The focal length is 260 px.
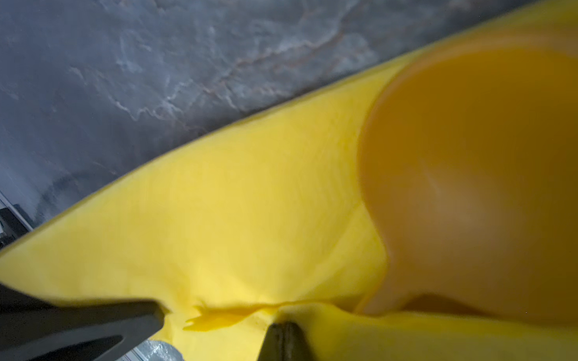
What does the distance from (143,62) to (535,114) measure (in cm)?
10.3

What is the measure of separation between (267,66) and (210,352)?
4.44 inches

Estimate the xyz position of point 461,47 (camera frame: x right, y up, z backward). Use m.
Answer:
(0.028, 0.020, -0.044)

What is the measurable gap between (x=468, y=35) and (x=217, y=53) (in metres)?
0.057

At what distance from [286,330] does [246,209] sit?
0.040m

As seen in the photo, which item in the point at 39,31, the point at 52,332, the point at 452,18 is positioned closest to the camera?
the point at 452,18

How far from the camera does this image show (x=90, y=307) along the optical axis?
101 mm

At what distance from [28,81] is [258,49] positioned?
0.531 feet

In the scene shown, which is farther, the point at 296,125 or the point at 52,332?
the point at 52,332

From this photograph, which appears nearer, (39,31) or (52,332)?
(52,332)

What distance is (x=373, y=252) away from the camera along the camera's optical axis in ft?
0.212

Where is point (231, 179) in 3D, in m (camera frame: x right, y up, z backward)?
(-0.017, 0.000, -0.079)

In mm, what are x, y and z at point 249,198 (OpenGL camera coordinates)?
(-12, -5, -78)

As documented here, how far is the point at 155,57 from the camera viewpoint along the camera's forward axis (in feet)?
0.279

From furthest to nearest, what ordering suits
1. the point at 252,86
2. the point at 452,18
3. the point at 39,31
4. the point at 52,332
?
the point at 39,31, the point at 52,332, the point at 252,86, the point at 452,18

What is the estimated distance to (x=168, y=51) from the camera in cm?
8.1

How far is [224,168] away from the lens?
0.079 metres

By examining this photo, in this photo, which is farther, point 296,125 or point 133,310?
point 133,310

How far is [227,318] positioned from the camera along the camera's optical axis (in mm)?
102

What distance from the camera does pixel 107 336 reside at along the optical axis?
0.336 ft

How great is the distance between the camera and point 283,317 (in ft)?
0.287

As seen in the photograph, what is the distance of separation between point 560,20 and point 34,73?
201 mm

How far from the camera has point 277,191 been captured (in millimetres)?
73
